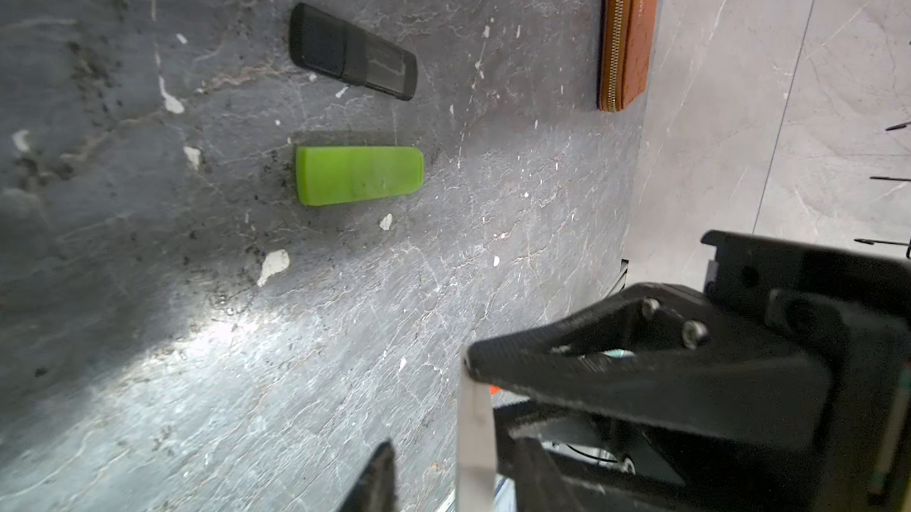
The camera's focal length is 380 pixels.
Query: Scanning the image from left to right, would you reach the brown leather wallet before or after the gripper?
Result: After
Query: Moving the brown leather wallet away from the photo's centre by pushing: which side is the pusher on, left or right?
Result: Left
